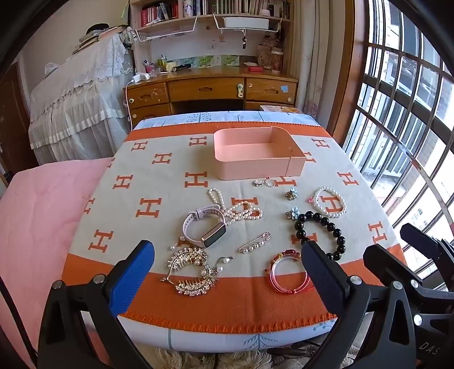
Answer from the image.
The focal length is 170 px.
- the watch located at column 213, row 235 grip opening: 7 cm.
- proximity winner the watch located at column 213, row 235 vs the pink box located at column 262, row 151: The watch.
